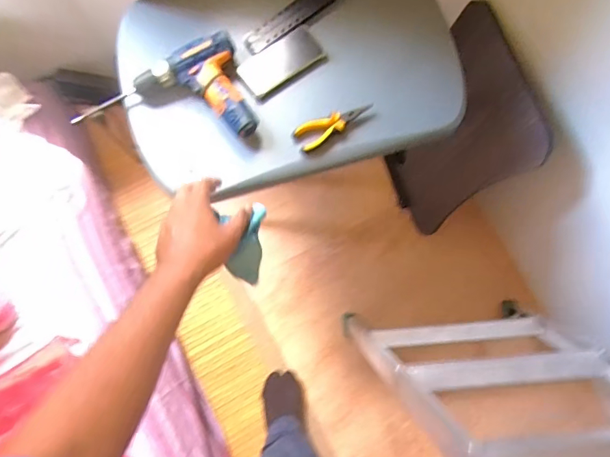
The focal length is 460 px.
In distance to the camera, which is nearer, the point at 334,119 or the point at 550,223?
the point at 334,119

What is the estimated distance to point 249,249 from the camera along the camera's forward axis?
645 mm

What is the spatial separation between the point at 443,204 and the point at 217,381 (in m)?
0.831

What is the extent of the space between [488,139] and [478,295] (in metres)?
0.485

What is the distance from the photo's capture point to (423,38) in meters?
0.941

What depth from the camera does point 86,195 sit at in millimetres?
1308

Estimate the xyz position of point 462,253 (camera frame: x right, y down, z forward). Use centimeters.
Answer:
(47.4, 7.5, 137.2)

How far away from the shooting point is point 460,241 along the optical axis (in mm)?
1370

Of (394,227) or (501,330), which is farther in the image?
(394,227)

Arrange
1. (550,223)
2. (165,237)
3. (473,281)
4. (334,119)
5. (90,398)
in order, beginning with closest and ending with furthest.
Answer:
(90,398) < (165,237) < (334,119) < (550,223) < (473,281)

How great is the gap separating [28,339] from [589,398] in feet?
4.774

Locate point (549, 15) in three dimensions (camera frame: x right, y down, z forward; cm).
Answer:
(48.8, -42.3, 90.2)

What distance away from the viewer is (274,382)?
4.396ft

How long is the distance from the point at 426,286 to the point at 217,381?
67.9 centimetres

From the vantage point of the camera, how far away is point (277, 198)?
1367 mm

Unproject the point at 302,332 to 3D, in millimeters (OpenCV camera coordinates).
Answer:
(-6, 313, 1405)

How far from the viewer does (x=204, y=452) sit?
118.9 centimetres

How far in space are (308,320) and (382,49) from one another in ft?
2.672

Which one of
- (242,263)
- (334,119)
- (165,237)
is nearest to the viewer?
(165,237)

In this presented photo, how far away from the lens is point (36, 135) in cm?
129.7

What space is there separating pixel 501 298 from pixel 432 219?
31.2cm

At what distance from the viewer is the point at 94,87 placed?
4.842 feet
